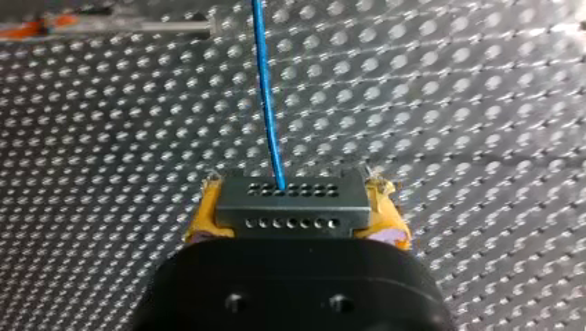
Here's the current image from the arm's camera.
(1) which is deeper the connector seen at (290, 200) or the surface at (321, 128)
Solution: The surface at (321, 128).
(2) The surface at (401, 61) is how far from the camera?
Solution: About 28.6 centimeters.
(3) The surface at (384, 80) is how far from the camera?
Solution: About 29.4 centimeters.
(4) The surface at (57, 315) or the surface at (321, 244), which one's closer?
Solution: The surface at (321, 244).
